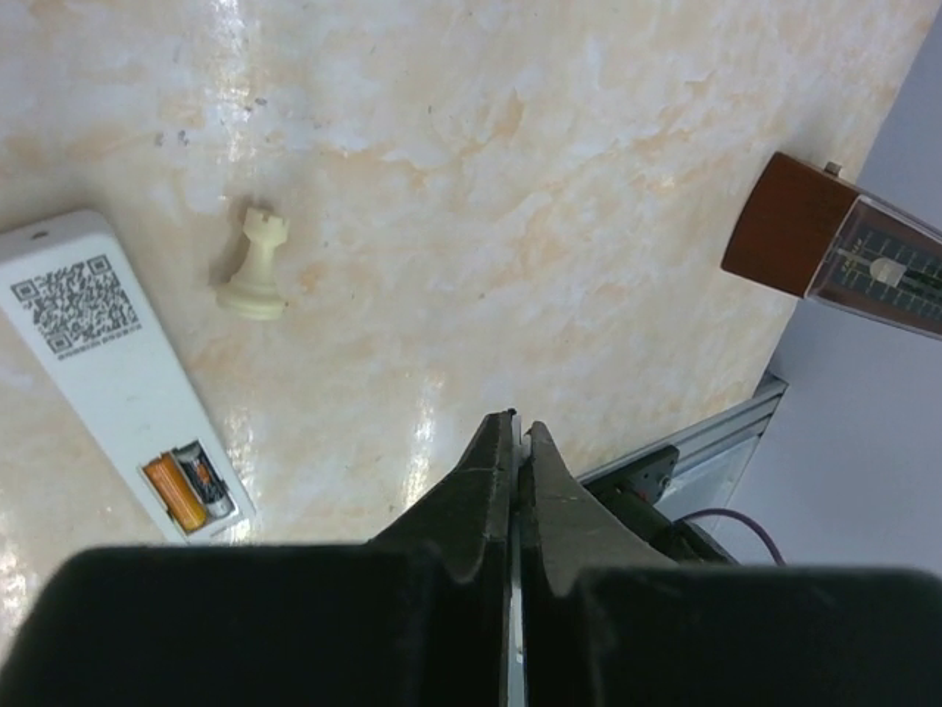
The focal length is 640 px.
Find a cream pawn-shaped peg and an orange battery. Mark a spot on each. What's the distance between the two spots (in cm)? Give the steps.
Cream pawn-shaped peg: pixel (249, 298), depth ≈ 23.0 cm
Orange battery: pixel (162, 472), depth ≈ 24.2 cm
Offset in the image plane ≈ 7.6 cm
Depth offset = 24.2 - 23.0 = 1.2 cm
Straight-line distance = √(offset in the image plane² + depth offset²) = √(7.6² + 1.2²) = 7.7 cm
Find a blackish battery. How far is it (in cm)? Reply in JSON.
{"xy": [206, 482], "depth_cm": 25.9}
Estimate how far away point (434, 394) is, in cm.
35.1
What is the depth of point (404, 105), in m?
0.25
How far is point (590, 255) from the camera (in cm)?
37.7
